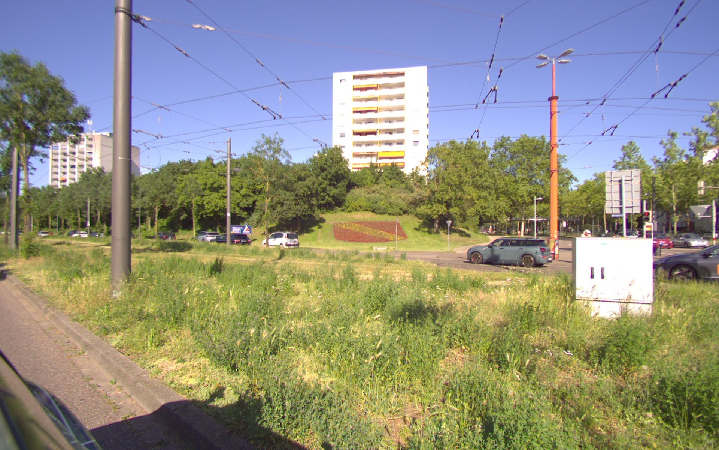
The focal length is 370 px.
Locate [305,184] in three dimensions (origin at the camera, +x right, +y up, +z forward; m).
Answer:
(-5.71, 4.46, 43.87)

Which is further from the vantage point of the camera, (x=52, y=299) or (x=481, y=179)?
(x=481, y=179)

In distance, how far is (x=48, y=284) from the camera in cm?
891

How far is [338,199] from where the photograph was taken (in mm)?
52812

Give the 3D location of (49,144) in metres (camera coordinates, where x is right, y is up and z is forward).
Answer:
(-13.88, 3.52, 17.06)

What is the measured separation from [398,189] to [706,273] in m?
48.1

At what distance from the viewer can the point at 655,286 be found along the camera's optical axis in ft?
20.4

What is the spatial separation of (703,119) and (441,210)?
2648 centimetres

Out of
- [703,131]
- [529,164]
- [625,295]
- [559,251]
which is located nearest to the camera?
[625,295]

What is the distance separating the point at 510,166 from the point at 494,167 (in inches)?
117

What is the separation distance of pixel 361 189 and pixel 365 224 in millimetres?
10331

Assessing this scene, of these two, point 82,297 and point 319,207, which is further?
point 319,207

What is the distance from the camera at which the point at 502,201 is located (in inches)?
2754

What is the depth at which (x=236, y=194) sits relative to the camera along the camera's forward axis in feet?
179

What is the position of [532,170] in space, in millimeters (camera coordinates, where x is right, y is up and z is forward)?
(33922, 9807, 70976)

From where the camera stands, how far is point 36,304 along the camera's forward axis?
23.6ft

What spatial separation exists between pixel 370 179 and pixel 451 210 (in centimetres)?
1822

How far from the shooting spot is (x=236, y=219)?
56.3 metres

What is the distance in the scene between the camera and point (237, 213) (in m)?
53.6

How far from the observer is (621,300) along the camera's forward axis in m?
6.45

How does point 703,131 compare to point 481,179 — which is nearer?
point 703,131

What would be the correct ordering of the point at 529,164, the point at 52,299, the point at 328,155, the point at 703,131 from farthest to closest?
1. the point at 529,164
2. the point at 328,155
3. the point at 703,131
4. the point at 52,299

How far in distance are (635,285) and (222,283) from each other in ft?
26.4
